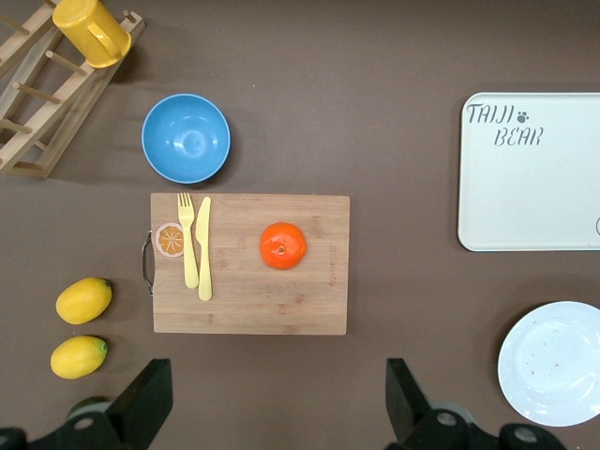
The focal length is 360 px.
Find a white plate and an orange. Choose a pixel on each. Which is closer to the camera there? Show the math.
White plate: at (548, 361), depth: about 64.2 cm
Orange: at (282, 239), depth: about 55.1 cm
Depths: 55.1 < 64.2
Closer: orange
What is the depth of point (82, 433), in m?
0.10
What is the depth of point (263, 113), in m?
0.60
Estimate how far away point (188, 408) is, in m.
0.65
